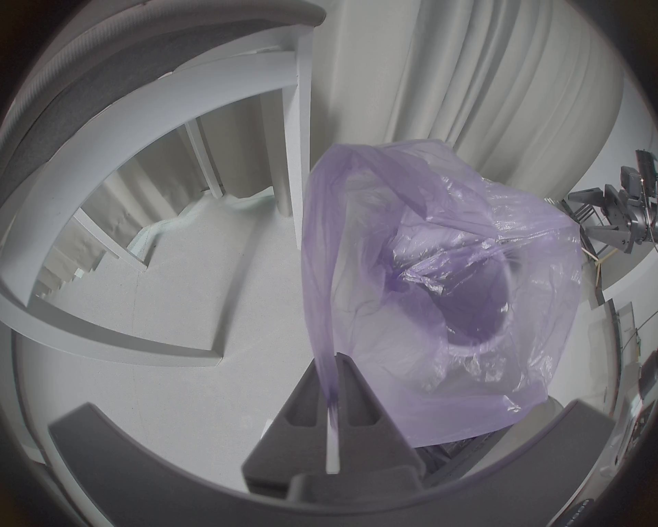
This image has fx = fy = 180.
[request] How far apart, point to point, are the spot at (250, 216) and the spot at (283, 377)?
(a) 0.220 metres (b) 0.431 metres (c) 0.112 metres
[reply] (b)
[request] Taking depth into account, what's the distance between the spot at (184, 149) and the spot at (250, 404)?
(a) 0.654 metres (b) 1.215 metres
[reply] (a)
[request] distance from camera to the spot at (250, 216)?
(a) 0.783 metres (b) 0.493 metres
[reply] (b)
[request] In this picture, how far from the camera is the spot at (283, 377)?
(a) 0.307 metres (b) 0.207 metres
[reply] (a)
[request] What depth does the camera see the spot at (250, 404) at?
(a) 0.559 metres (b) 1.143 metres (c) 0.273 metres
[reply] (c)
